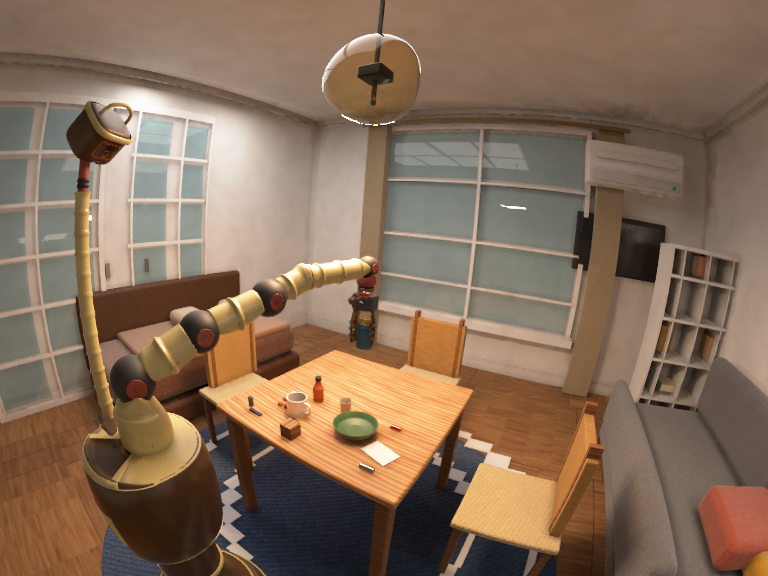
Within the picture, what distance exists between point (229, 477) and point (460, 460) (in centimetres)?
158.2

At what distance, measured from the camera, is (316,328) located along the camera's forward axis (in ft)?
15.53

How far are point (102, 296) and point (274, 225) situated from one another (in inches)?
92.05

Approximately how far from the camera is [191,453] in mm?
682

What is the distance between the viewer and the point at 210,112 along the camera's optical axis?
2.88m

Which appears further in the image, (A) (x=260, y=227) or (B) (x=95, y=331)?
(A) (x=260, y=227)

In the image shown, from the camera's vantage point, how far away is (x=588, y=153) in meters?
2.56

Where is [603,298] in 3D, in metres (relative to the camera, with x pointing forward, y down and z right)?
(2.790, 0.104, 2.166)

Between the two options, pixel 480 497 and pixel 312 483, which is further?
pixel 312 483

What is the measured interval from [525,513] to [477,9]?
269.8cm

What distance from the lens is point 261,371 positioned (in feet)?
9.37

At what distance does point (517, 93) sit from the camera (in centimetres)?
267.1

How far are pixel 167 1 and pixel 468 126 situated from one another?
3113mm

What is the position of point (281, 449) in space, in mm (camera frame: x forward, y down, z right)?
(1144, 626, -397)

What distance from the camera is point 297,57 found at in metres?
2.29

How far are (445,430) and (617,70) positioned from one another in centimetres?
275.3

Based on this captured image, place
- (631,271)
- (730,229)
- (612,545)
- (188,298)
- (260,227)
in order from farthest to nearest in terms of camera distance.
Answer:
(260,227)
(188,298)
(631,271)
(730,229)
(612,545)

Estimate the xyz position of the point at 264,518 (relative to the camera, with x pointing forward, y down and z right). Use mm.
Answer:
(1458, 1282, -665)

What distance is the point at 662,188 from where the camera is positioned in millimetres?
2221

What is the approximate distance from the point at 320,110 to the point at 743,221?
4.71 m

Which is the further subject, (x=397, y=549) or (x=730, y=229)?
(x=730, y=229)

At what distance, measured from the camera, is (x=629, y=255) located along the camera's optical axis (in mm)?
2683

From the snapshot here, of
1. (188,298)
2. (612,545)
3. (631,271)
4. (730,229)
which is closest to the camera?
(612,545)
